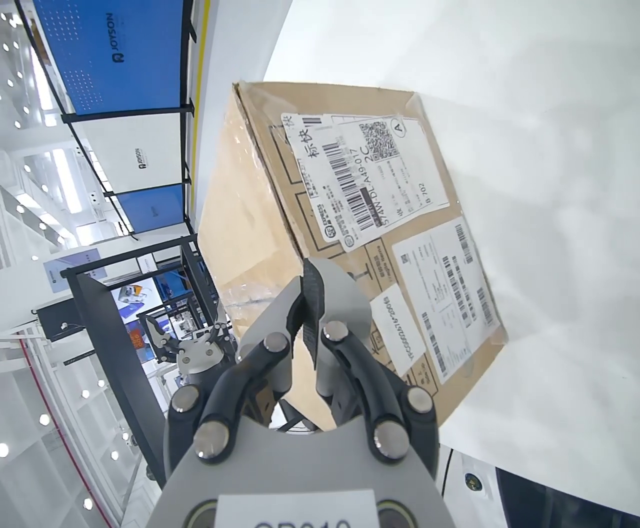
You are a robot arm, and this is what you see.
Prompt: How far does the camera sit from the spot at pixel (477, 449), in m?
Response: about 0.279m

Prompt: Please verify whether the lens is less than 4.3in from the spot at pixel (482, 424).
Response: no

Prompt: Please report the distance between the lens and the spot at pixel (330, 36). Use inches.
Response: about 9.7in

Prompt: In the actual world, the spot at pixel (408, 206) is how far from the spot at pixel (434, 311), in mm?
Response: about 81mm

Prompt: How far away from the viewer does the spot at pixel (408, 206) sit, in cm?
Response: about 18.0cm

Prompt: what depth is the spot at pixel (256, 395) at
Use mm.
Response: about 76mm

